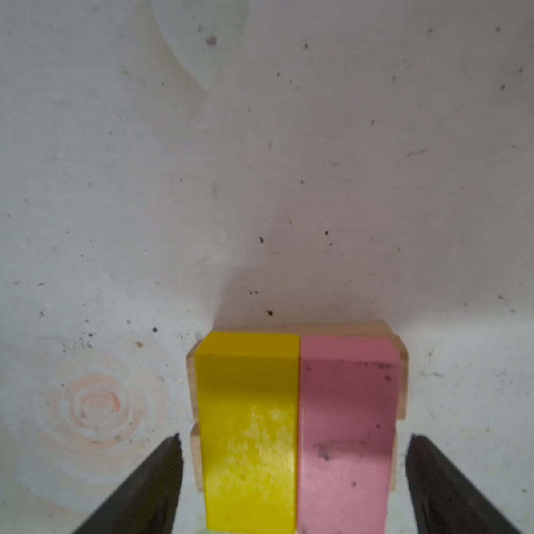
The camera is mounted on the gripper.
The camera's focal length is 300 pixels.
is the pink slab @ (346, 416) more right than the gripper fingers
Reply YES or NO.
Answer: YES
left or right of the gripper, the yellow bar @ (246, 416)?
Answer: Hmm, left.
